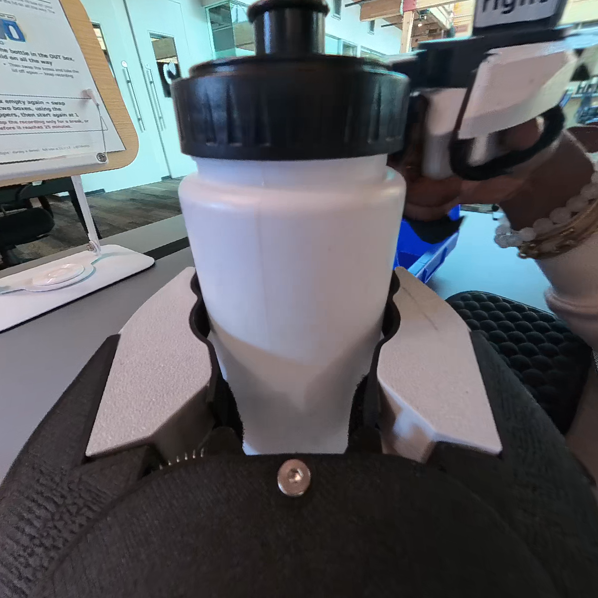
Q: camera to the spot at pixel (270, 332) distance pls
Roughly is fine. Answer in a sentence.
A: In camera coordinates, the spot at pixel (270, 332) has a depth of 0.08 metres.
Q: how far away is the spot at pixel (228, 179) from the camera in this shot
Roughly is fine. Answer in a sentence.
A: Relative to the camera, the spot at pixel (228, 179) sits at a depth of 0.07 metres.
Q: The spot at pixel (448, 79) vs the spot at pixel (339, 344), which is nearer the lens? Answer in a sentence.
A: Weighing the spot at pixel (448, 79) against the spot at pixel (339, 344) for camera distance, the nearer is the spot at pixel (339, 344).
